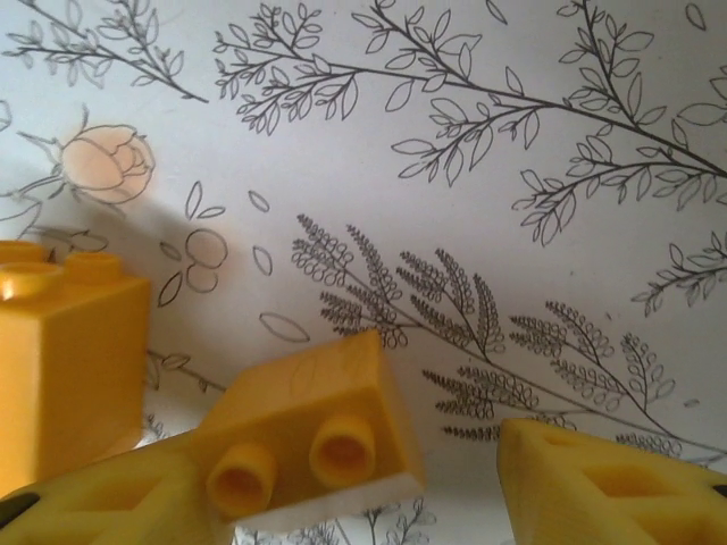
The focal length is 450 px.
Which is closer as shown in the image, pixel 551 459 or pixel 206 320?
pixel 551 459

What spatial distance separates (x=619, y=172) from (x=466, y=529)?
8.5cm

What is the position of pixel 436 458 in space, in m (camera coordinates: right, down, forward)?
(0.016, 0.041, 0.099)

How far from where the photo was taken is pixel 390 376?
3.42 inches

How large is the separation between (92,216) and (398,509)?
9.2 centimetres

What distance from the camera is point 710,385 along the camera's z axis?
94 mm

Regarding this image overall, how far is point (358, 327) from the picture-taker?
94mm

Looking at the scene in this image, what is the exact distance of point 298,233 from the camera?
0.299ft

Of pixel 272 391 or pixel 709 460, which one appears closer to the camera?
pixel 272 391

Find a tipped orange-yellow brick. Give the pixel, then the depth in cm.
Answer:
(308, 436), 6.6 cm

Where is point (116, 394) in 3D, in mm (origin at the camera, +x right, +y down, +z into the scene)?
(-51, 25, 89)

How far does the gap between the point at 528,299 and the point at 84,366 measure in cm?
8.6

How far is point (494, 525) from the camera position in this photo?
3.96 inches

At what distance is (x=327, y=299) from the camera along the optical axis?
9.3 cm

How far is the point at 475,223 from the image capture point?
0.296 feet

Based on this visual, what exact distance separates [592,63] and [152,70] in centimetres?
8.6

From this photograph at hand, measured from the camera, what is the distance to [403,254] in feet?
0.300
